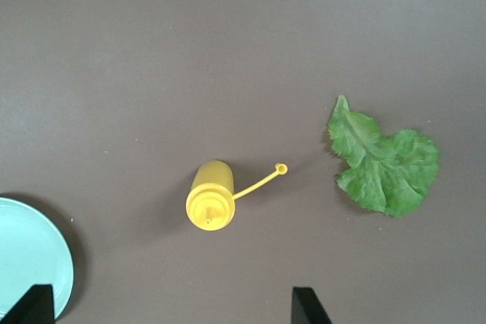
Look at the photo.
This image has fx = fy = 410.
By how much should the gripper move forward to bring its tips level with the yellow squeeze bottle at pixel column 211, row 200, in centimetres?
21 cm

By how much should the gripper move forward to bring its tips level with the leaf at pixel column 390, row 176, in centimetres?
34 cm

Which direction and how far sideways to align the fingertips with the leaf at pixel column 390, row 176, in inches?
10 in to the right

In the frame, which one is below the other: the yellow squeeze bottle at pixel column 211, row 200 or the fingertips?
the fingertips

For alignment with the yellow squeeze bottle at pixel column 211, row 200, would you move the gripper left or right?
right

